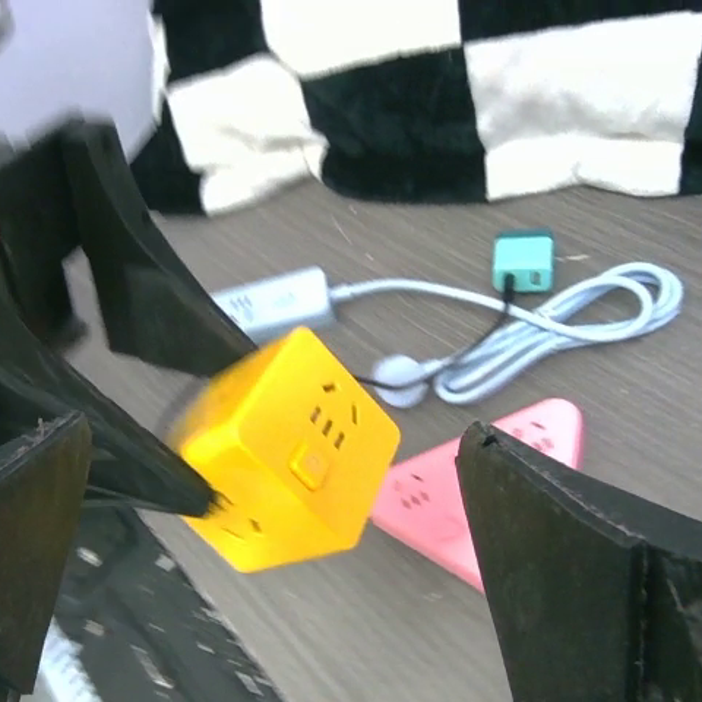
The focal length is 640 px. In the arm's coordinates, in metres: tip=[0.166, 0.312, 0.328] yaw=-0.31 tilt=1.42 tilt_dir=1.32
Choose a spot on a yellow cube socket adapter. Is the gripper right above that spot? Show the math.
Yellow cube socket adapter: pixel (284, 435)
Spot straight below the gripper: (355, 520)
Error right in the picture ≈ -0.015 m
Error up in the picture ≈ 0.023 m
Picture right, in the arm's axes = (cos(yaw), sin(yaw)) = (cos(-0.31), sin(-0.31)) = (0.952, -0.305)
Picture up, in the arm's axes = (-sin(yaw), cos(yaw)) = (0.305, 0.952)
Move = error right × picture right + error up × picture up = -0.015 × (0.952, -0.305) + 0.023 × (0.305, 0.952) = (-0.007, 0.026) m
Goal = tip + move = (0.166, 0.312) + (-0.007, 0.026) = (0.159, 0.338) m
Length of the move = √((-0.007)² + 0.026²) = 0.027 m
Lined up (within 0.02 m)? 0.027 ≥ 0.02, so no
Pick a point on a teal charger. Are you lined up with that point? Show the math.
Teal charger: pixel (525, 244)
Spot straight below the gripper: (355, 520)
Error right in the picture ≈ 0.091 m
Error up in the picture ≈ 0.248 m
Picture right, in the arm's axes = (cos(yaw), sin(yaw)) = (cos(-0.31), sin(-0.31)) = (0.952, -0.305)
Picture up, in the arm's axes = (-sin(yaw), cos(yaw)) = (0.305, 0.952)
Move = error right × picture right + error up × picture up = 0.091 × (0.952, -0.305) + 0.248 × (0.305, 0.952) = (0.162, 0.208) m
Goal = tip + move = (0.166, 0.312) + (0.162, 0.208) = (0.328, 0.520) m
Length of the move = √(0.162² + 0.208²) = 0.264 m
Lined up (within 0.02 m)? 0.264 ≥ 0.02, so no
